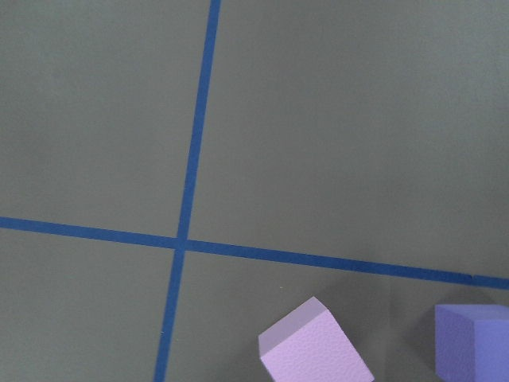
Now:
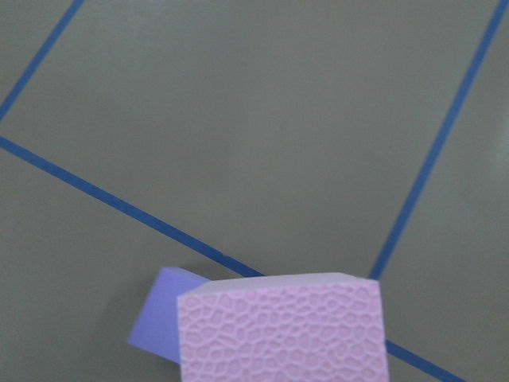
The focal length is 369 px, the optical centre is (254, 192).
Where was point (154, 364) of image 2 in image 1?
out of view
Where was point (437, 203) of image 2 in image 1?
out of view
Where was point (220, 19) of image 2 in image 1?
[358, 39]
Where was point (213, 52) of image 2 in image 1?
[365, 76]
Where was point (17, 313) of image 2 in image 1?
out of view
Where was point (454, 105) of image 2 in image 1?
out of view
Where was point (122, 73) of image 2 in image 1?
[284, 131]
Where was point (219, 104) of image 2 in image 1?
[394, 128]
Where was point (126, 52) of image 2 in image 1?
[278, 107]
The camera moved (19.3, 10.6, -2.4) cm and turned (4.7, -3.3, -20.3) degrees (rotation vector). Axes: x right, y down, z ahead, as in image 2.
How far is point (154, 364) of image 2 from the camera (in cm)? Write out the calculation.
Match in image 1: out of view, so can't triangulate
Depth ≈ 32.6 cm
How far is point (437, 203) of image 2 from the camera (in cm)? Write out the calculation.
Match in image 1: out of view, so can't triangulate
Depth ≈ 34.5 cm
